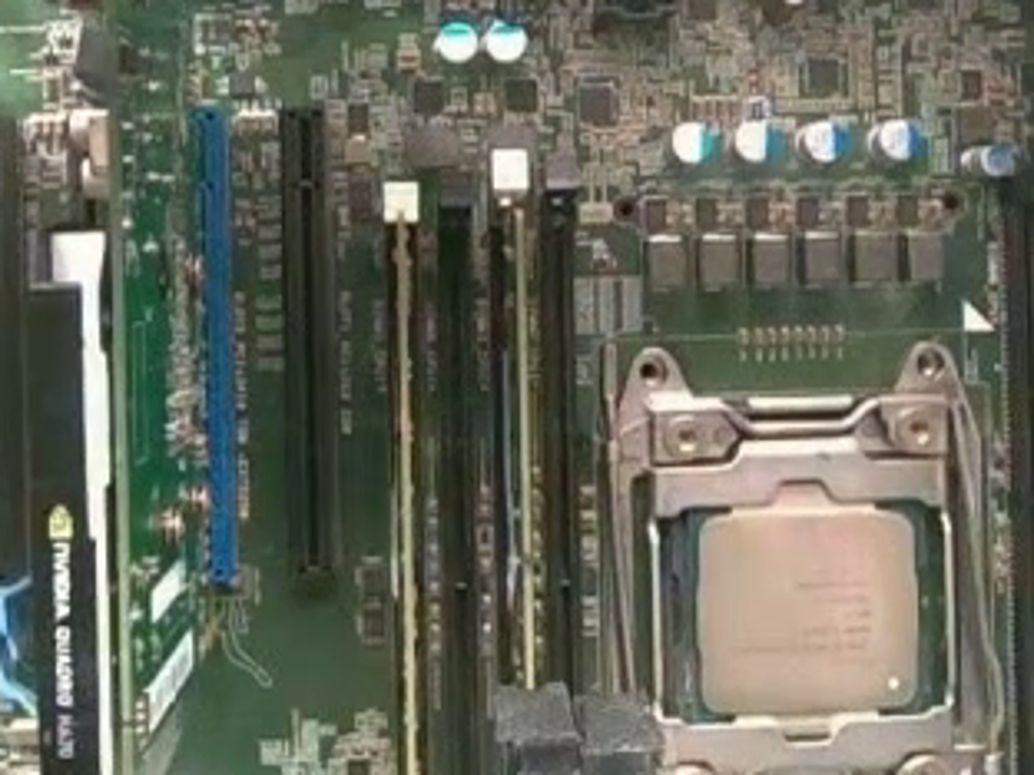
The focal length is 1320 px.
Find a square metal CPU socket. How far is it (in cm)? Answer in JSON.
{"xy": [806, 624], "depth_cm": 25.5}
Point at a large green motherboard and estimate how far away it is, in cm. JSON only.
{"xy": [462, 203], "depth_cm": 24.3}
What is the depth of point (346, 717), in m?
0.259
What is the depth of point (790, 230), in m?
0.262
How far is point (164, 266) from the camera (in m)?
0.212
